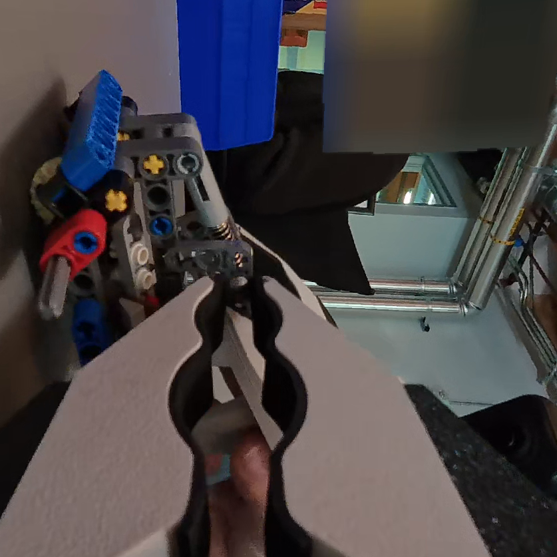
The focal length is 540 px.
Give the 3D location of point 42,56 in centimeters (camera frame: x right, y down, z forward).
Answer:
(-6.1, -5.6, 14.1)

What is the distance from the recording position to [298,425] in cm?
8.9

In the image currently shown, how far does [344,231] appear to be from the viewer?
1.319m

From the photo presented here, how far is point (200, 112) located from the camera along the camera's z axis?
0.518 m

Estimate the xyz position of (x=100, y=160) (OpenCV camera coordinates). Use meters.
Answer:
(-0.039, -0.024, 0.116)

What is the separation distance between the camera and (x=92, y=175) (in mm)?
116

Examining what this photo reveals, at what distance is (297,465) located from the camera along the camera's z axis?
77mm

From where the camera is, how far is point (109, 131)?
0.412 ft

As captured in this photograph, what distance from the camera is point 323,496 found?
73 mm

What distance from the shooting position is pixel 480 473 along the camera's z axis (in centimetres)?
7.9

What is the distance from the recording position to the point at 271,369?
0.343ft
